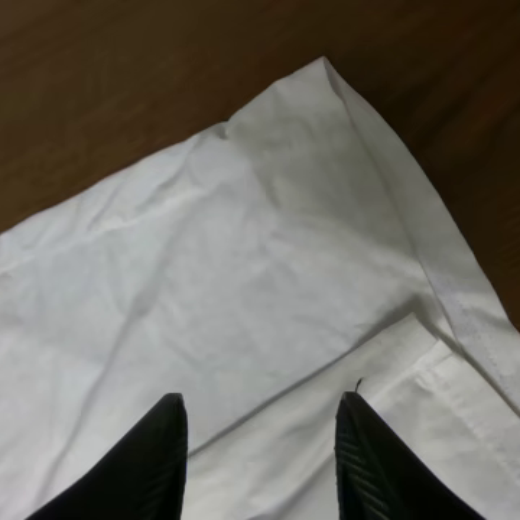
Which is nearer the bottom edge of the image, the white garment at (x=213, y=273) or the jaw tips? The jaw tips.
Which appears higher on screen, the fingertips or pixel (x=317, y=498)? The fingertips.
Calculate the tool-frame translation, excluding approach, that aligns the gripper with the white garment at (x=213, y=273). Left 29mm; down 49mm.
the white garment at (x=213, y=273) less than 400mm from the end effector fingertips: Yes.
